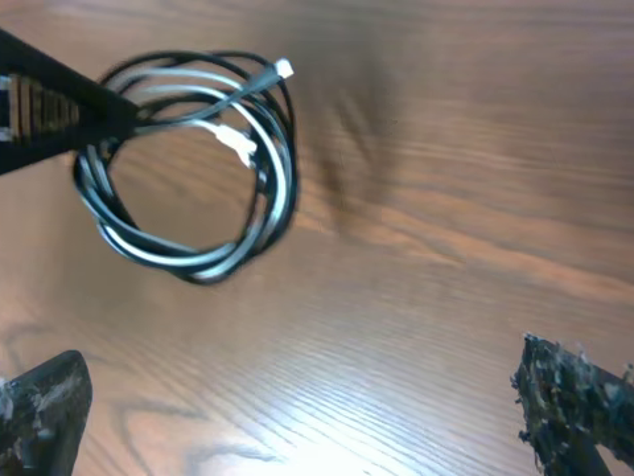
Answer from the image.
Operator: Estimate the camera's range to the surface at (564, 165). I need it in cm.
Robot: 30.3 cm
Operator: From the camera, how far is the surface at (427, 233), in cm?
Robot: 32.8 cm
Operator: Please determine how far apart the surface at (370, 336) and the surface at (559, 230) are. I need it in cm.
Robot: 14.9 cm
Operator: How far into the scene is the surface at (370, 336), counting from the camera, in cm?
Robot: 32.7 cm
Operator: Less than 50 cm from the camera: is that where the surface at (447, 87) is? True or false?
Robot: True
